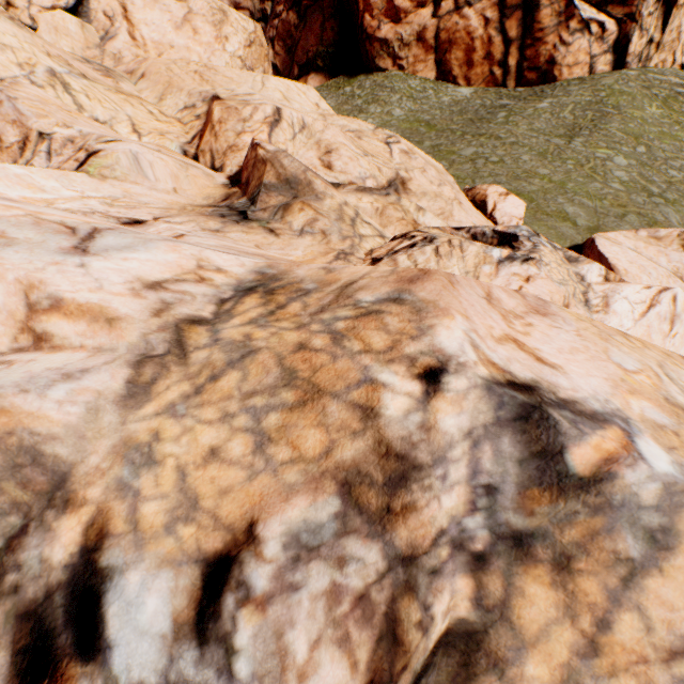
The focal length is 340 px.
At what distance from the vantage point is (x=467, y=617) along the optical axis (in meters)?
2.58

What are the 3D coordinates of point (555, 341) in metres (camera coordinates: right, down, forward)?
(2.31, -0.01, 3.71)

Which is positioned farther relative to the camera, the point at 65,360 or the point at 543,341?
the point at 543,341

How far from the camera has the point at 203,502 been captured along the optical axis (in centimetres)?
234

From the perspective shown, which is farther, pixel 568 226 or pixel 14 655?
pixel 568 226

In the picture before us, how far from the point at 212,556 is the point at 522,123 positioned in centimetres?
3158

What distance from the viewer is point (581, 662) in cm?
240

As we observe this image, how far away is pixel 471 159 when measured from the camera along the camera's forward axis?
21.5 m

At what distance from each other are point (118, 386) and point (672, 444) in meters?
4.67

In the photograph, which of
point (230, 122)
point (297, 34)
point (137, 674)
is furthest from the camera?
point (297, 34)

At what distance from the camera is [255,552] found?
6.86 feet

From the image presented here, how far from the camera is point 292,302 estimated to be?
3.64 metres

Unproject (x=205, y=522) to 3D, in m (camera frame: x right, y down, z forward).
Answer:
(-0.90, 1.19, 2.26)

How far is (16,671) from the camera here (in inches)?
74.4

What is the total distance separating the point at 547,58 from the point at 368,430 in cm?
4095

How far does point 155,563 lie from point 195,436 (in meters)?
0.85

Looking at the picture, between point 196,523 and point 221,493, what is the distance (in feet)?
0.75

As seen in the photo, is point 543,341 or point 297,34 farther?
point 297,34

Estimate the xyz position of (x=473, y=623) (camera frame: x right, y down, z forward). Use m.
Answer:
(0.99, 2.11, 2.56)

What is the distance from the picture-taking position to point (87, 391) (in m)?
2.87

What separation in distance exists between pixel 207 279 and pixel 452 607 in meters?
3.99

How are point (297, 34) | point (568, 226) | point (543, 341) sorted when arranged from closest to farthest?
point (543, 341)
point (568, 226)
point (297, 34)

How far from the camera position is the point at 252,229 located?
959 centimetres
